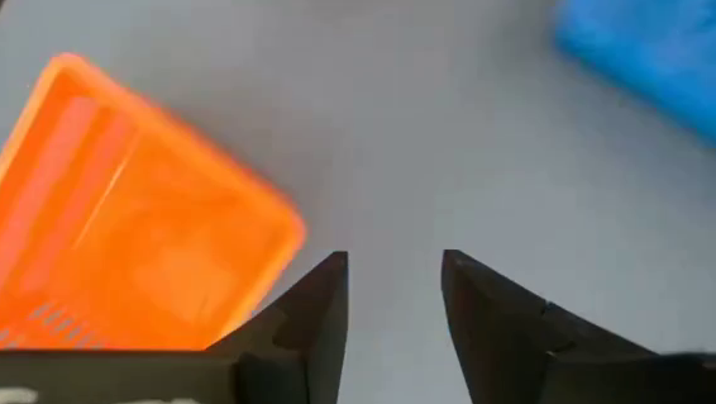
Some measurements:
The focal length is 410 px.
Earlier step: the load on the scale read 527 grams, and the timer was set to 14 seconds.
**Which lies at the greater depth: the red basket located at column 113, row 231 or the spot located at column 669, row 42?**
The red basket.

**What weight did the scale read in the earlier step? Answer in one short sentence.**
The scale read 527 grams.

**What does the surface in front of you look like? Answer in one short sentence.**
It is a plain, smooth grey surface.

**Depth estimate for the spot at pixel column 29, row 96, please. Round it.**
19cm.

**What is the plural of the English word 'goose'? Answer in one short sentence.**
The plural of 'goose' is 'geese'.

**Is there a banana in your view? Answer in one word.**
No

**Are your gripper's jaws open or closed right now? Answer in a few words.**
They are open.

